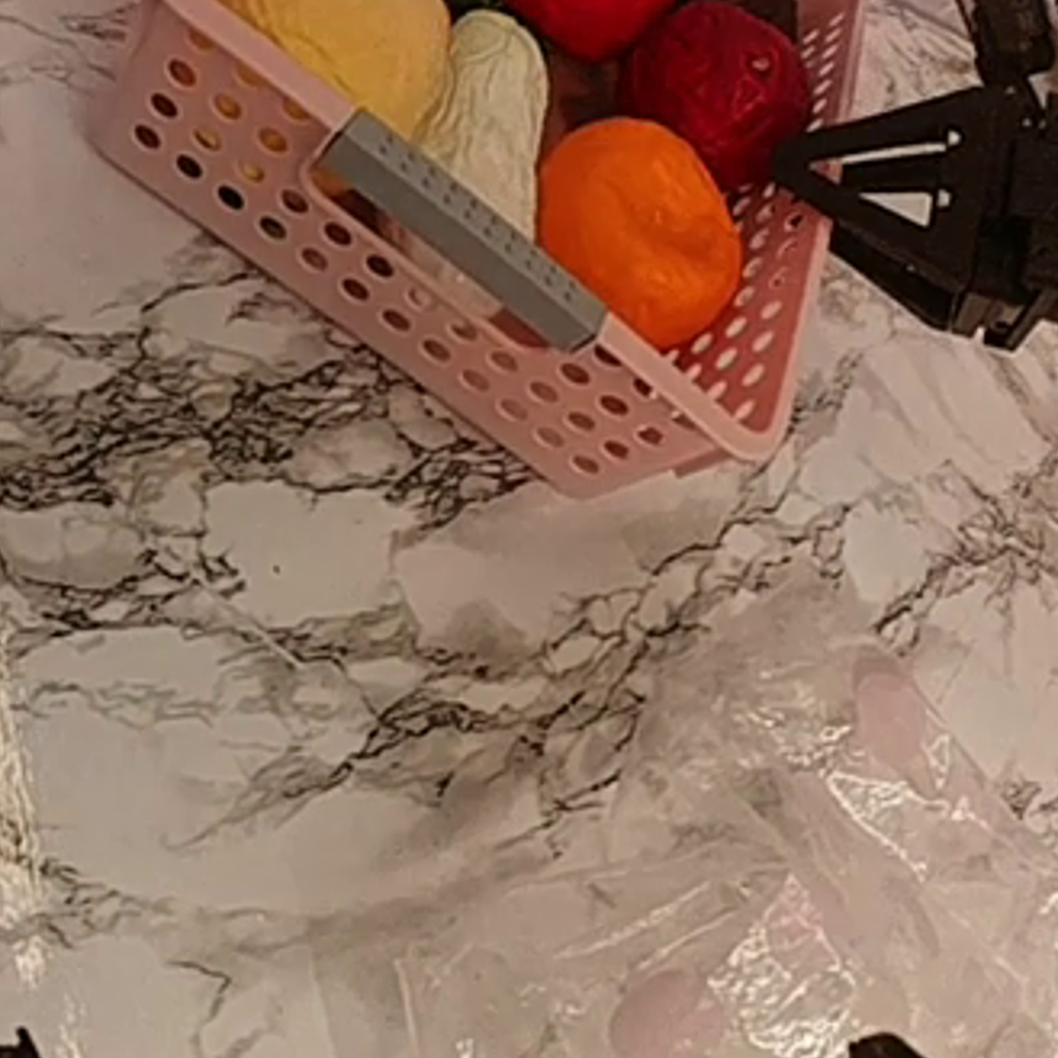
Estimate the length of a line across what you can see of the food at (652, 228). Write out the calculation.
Actual size ≈ 7.4 cm
Edge pixels: (559, 146), (733, 300)
Size in pixels = √((733 - 559)² + (300 - 146)²) = 232 px
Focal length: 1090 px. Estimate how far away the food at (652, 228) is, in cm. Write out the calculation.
Depth = focal length · actual size / size in pixels = 1090 · 7.4 / 232 = 34.8 cm
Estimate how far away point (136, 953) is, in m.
0.247
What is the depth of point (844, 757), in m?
0.257
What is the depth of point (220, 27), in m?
0.235
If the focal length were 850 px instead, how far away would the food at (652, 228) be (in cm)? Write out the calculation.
Depth = focal length · actual size / size in pixels = 850 · 7.4 / 232 = 27.1 cm
